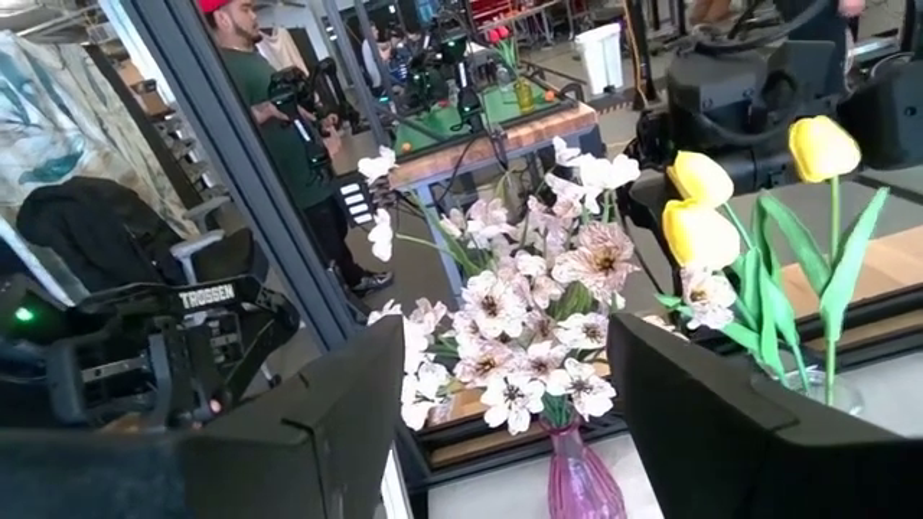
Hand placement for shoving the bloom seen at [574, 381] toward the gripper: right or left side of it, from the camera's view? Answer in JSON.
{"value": "right"}

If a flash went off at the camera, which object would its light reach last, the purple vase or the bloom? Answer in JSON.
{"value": "the purple vase"}

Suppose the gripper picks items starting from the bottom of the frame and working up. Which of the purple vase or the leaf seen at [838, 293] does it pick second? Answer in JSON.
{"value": "the leaf"}

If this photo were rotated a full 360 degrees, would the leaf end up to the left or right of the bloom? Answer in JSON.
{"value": "right"}

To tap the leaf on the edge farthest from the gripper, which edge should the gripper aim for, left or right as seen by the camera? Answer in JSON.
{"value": "right"}

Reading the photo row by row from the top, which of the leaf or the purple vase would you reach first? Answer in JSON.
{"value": "the leaf"}

